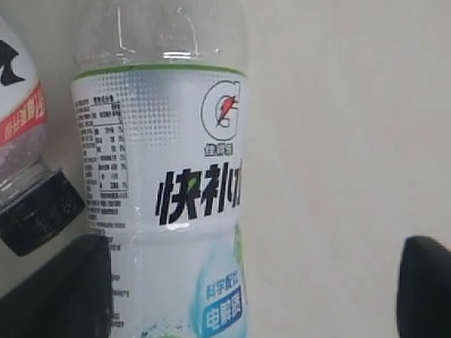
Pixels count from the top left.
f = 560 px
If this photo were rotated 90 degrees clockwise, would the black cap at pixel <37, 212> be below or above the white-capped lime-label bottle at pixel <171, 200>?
above
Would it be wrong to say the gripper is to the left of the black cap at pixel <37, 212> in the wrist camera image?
yes
